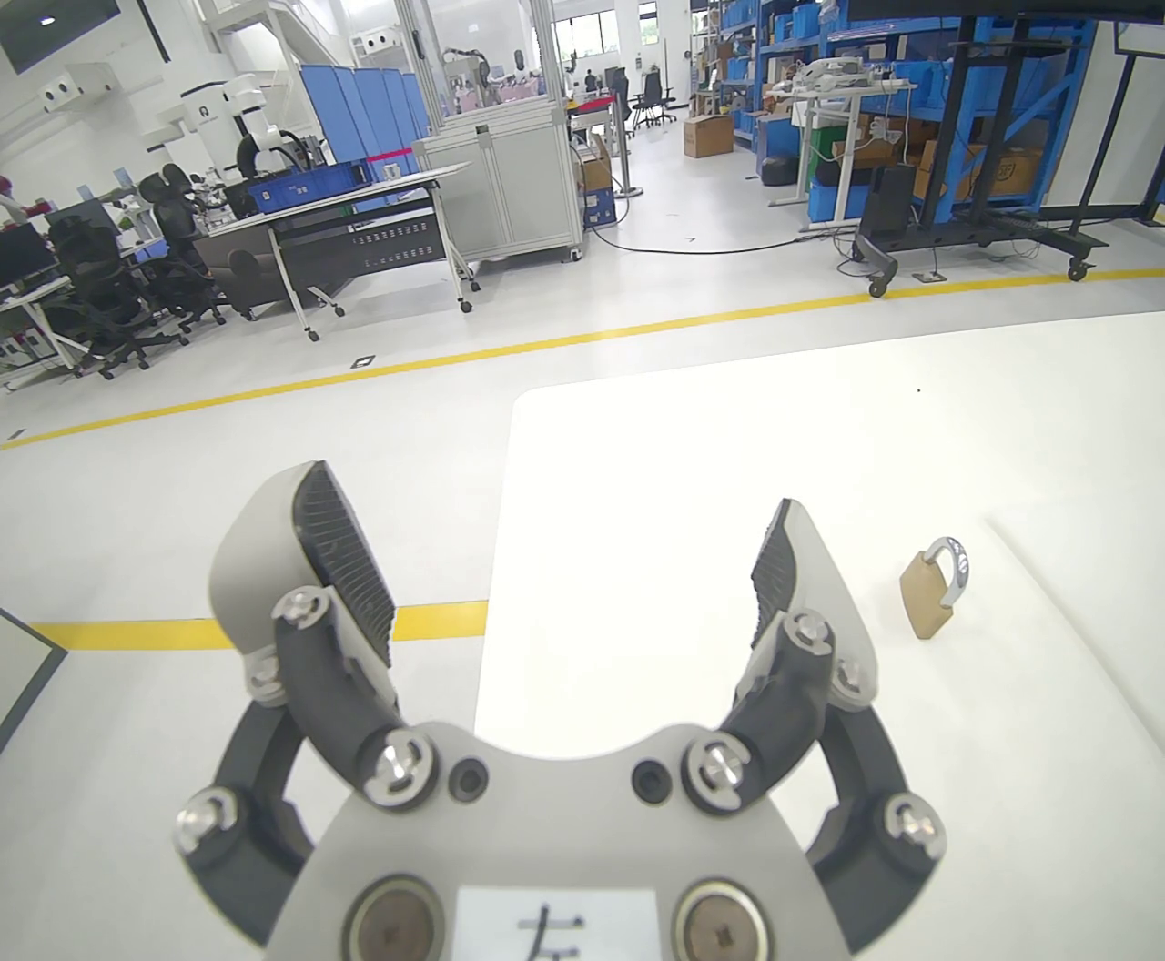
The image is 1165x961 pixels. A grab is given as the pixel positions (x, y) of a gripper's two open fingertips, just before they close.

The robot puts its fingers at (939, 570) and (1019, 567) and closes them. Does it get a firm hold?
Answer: No

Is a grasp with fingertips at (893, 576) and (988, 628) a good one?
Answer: Yes

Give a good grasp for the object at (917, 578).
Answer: [[894, 586], [979, 586]]

